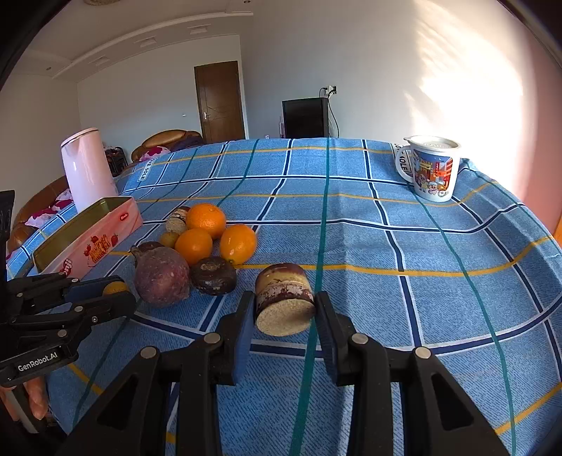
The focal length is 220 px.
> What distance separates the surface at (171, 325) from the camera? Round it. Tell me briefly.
It's 14 cm away.
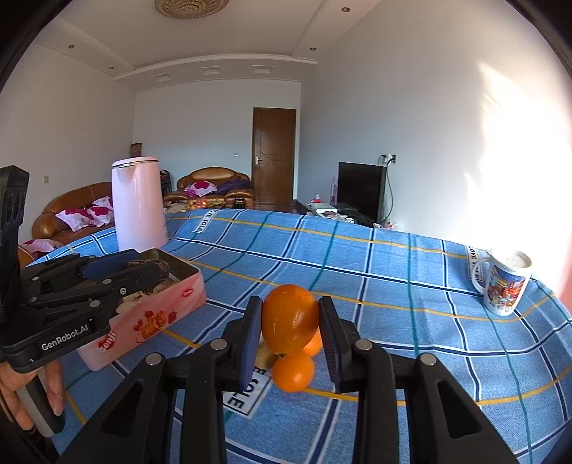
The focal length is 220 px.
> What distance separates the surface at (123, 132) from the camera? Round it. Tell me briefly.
It's 291 cm away.
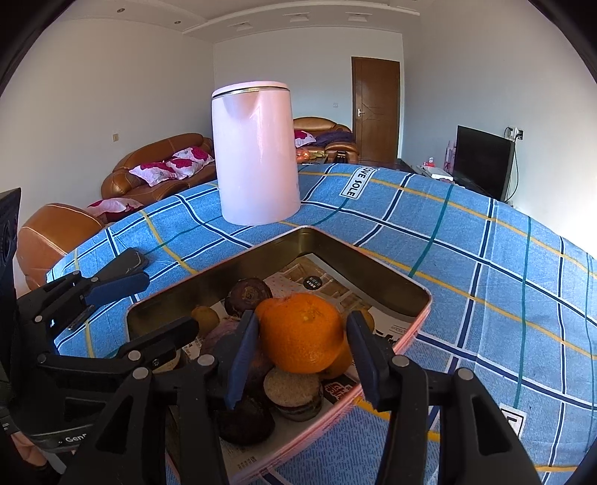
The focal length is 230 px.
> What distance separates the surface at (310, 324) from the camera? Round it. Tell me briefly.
It's 11 cm away.
